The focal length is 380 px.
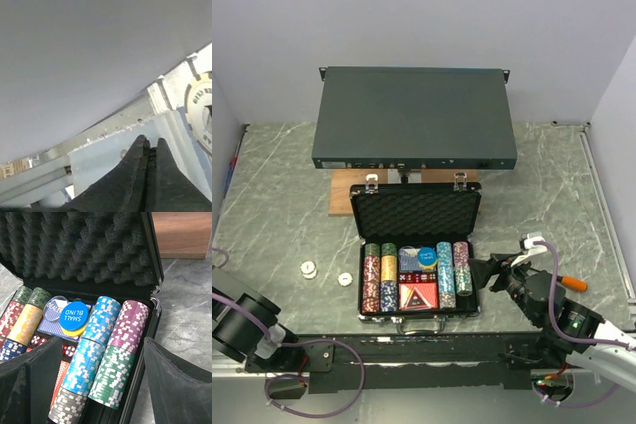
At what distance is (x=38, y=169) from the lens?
14.61 inches

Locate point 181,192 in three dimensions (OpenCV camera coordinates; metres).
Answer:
(0.018, 0.020, 0.088)

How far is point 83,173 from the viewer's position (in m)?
0.325

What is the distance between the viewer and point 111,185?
0.094 m

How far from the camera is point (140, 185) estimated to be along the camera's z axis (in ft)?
0.308

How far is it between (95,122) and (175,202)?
0.201m

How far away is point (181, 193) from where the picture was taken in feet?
0.284

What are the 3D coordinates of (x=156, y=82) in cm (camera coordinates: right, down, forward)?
(2.6, -1.2, 19.3)

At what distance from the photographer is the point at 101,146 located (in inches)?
10.64

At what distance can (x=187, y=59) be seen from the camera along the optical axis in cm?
16.3

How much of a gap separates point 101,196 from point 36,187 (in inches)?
11.53

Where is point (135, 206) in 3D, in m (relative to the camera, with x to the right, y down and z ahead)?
(0.006, 0.021, 0.080)

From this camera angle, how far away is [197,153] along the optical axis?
17.5 cm

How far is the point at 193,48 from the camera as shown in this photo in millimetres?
150

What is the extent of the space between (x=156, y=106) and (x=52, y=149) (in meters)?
0.219

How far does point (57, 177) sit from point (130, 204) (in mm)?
303
